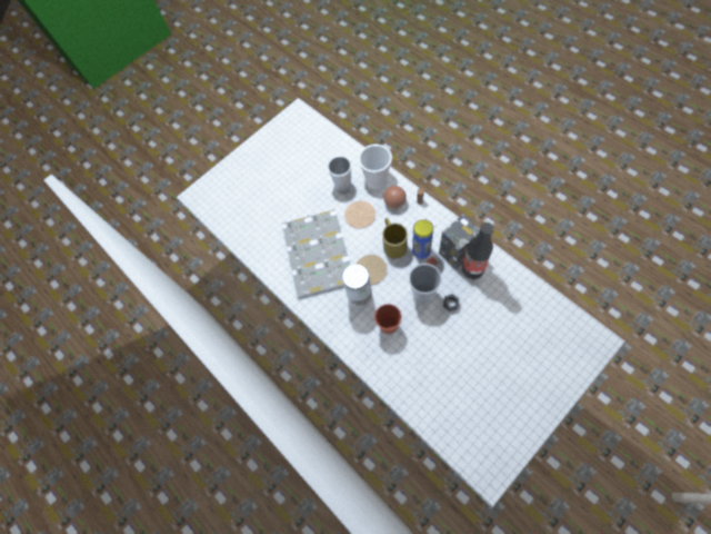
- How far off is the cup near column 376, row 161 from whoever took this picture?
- 1.40 m
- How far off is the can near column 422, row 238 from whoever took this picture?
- 1.19 m
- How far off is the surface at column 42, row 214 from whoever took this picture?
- 2.30 m
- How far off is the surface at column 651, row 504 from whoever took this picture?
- 1.59 m
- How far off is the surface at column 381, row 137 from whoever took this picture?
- 2.31 m
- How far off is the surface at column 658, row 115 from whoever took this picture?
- 2.22 m
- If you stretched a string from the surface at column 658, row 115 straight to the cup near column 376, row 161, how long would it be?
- 1.63 m
